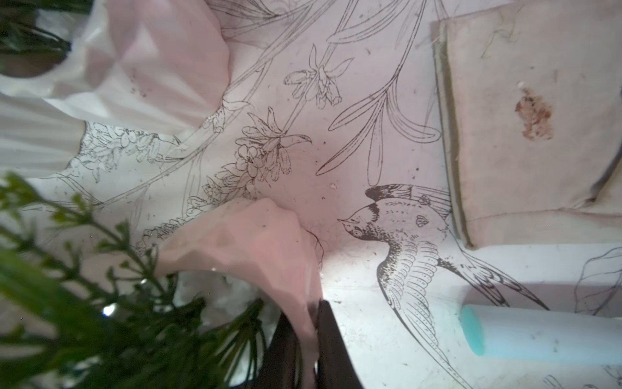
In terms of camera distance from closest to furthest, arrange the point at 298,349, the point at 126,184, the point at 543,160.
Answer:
1. the point at 298,349
2. the point at 543,160
3. the point at 126,184

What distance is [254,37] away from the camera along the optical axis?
0.15 metres

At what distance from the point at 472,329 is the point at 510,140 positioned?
0.11 m

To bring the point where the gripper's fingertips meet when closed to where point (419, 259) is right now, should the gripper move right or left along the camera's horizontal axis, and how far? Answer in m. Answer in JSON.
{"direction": "right", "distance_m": 0.076}

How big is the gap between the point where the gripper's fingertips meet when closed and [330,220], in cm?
6.8

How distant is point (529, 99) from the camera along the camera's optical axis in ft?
0.41

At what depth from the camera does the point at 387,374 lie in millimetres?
157

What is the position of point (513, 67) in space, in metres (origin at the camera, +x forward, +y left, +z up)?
(0.125, -0.119, 0.065)

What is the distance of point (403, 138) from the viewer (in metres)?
0.14

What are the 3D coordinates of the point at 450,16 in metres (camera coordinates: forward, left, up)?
(0.132, -0.088, 0.098)

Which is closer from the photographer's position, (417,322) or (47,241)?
(417,322)

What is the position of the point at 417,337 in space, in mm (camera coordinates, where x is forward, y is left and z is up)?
(151, -78, -95)

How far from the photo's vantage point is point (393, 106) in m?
0.14

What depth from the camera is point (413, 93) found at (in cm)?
13.9

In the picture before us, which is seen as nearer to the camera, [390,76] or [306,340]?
[306,340]

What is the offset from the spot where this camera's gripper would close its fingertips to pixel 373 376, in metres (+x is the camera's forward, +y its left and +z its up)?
(0.063, -0.049, -0.075)

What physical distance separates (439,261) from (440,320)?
0.125ft

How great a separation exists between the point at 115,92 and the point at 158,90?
0.02 m

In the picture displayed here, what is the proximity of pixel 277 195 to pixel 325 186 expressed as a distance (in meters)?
0.04

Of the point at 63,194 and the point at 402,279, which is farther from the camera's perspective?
the point at 63,194

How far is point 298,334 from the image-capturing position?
7.5 centimetres

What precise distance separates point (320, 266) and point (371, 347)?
0.07m

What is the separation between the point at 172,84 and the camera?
0.379ft

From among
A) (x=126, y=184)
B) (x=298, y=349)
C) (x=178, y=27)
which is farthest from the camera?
(x=126, y=184)

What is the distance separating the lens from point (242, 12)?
5.92 inches

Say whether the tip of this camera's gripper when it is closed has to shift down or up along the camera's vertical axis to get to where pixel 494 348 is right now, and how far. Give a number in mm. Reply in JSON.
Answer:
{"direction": "down", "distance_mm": 31}

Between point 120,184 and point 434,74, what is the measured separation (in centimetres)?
24.1
